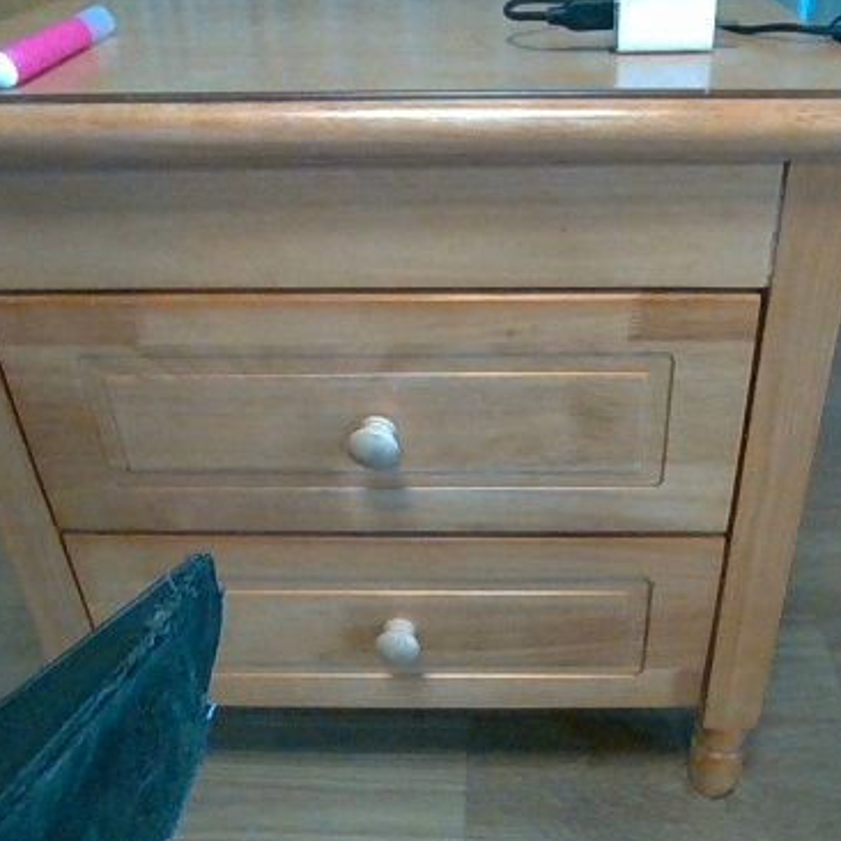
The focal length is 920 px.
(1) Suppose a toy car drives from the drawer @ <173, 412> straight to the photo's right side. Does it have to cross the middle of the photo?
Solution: yes
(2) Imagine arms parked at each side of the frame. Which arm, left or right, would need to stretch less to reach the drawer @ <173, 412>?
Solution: left
